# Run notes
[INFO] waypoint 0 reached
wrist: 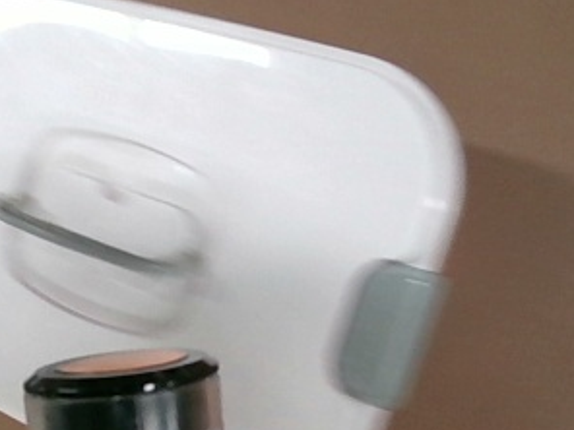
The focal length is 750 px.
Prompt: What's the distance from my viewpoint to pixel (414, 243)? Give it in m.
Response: 0.348

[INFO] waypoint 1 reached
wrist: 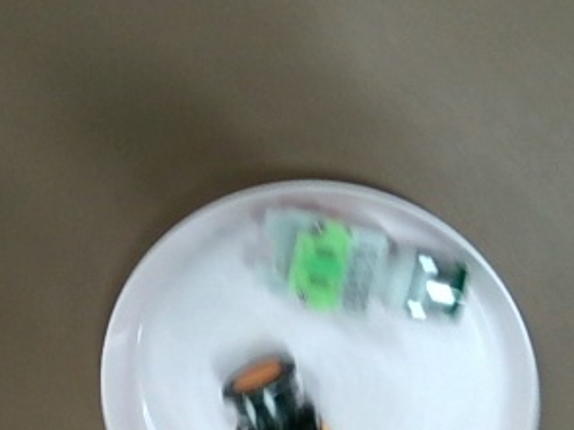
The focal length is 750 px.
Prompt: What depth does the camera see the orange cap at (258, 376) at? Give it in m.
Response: 0.322

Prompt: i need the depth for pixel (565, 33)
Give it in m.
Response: 0.312

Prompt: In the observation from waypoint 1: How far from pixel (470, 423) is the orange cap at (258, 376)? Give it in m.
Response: 0.094

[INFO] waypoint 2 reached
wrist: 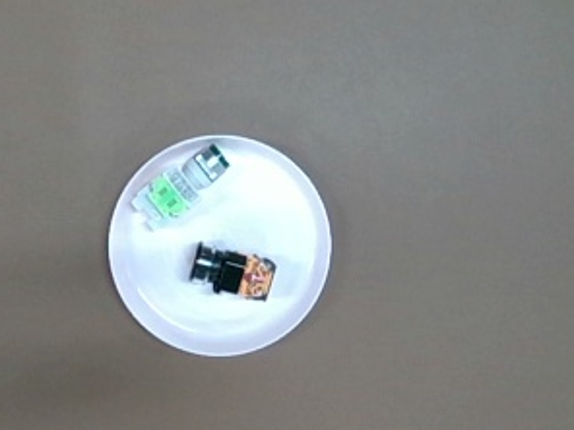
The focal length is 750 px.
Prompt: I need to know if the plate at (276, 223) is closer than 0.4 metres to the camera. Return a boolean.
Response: false

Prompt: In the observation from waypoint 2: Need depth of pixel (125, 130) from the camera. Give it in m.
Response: 0.628

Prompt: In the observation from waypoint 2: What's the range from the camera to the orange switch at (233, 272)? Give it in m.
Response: 0.619

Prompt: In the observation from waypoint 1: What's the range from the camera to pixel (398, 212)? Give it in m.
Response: 0.308

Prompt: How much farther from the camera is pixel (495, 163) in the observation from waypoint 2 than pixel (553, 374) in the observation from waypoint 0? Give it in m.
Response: 0.193

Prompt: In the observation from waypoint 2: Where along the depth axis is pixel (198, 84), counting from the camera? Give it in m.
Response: 0.632

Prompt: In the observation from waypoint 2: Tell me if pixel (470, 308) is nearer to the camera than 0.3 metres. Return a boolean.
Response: false

